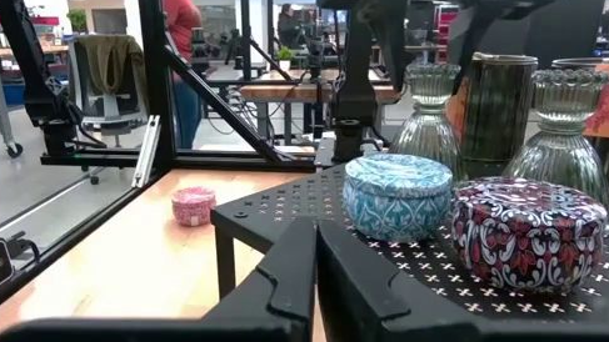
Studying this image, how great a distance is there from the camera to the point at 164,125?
29.81 inches

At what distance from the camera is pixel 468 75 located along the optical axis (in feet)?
1.148

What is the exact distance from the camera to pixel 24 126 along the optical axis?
3.921 metres

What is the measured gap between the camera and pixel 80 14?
3484 millimetres

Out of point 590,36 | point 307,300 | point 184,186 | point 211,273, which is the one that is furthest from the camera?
point 590,36

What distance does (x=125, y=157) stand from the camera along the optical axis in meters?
0.805

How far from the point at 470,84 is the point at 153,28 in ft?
1.842

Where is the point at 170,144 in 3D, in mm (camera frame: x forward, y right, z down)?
(775, -263, -53)

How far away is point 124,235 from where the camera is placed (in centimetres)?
52.7

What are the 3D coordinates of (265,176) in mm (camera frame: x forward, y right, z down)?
(757, -74, 10)

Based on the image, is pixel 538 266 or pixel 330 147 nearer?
pixel 538 266

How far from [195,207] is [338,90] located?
0.314 metres

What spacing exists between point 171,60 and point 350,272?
0.722 m

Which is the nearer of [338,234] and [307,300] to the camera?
[307,300]

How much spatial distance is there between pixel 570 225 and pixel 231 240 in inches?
7.69

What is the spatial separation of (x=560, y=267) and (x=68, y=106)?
2.949ft

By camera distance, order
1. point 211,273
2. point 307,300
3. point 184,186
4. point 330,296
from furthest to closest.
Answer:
point 184,186 > point 211,273 > point 330,296 > point 307,300

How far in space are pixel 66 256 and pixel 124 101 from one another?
6.763ft

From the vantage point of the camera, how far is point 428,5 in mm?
365

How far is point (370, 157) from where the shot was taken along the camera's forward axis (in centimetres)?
26.0

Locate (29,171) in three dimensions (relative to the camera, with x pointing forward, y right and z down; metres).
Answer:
(3.101, -2.225, 0.005)

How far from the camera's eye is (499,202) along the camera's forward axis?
0.182 metres

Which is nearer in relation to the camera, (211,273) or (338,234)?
(338,234)
